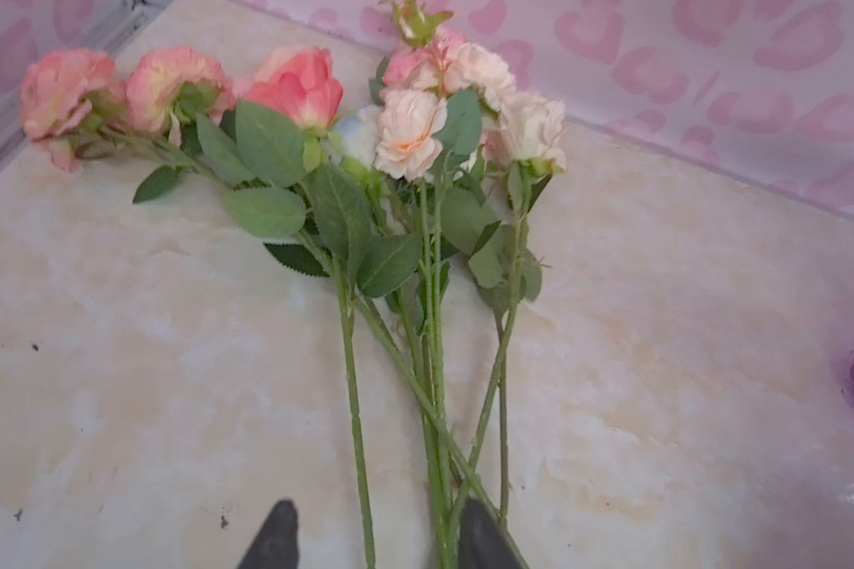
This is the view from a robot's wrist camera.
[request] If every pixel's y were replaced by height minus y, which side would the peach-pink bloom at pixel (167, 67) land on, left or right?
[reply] Left
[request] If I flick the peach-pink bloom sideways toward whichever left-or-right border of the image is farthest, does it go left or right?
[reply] Right
